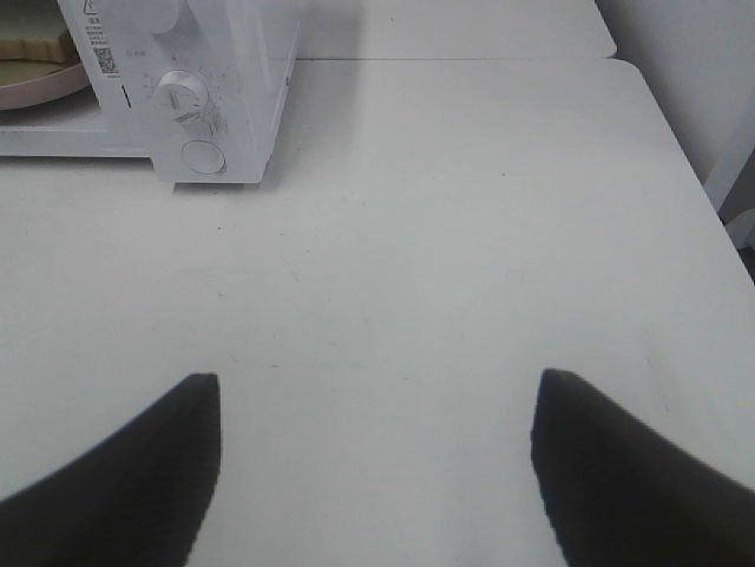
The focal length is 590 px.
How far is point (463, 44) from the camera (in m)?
0.727
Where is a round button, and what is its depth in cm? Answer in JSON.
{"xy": [203, 156], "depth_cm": 50.7}
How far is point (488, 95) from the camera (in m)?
0.649
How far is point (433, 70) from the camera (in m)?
0.687
